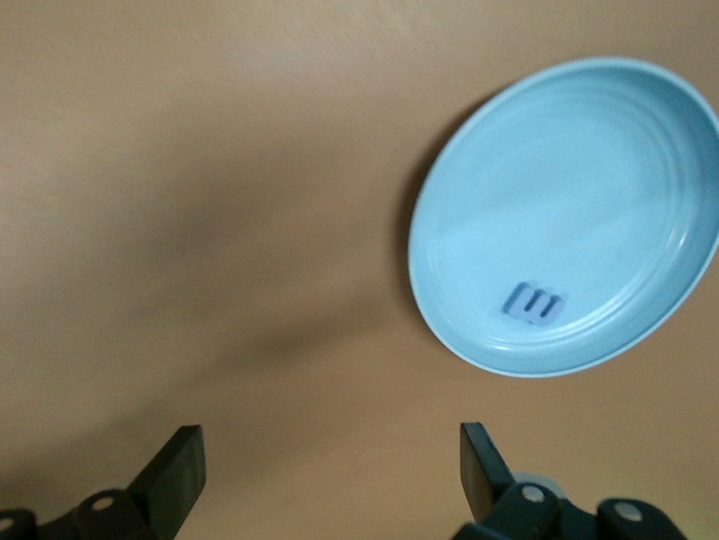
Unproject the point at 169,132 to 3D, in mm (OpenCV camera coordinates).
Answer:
(-103, -75, 232)

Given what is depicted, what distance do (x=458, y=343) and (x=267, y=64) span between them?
0.20 meters

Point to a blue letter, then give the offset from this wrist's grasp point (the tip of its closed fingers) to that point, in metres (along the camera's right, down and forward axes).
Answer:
[534, 305], offset (0.127, -0.037, 0.129)

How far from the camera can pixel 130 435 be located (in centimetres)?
31.1

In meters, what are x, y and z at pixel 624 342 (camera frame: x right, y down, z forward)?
(0.180, 0.049, 0.297)

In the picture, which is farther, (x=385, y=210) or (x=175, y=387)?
(x=175, y=387)

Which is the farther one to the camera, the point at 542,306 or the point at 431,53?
the point at 542,306

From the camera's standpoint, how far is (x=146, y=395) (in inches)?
11.77

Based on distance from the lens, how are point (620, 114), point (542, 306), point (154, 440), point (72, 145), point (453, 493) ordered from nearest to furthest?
1. point (72, 145)
2. point (620, 114)
3. point (542, 306)
4. point (154, 440)
5. point (453, 493)

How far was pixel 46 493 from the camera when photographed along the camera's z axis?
325mm

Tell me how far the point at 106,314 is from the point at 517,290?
0.871 feet

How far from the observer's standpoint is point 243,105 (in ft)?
0.76

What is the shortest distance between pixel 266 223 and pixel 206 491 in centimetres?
23.0

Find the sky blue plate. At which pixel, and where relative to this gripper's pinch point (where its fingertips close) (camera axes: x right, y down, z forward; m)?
[584,191], offset (0.150, -0.110, 0.105)

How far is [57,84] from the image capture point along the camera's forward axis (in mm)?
217

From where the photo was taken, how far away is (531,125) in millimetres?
247

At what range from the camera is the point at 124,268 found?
260 millimetres

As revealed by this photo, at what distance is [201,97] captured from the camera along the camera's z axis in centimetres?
22.6

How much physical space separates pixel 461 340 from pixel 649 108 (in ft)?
0.57
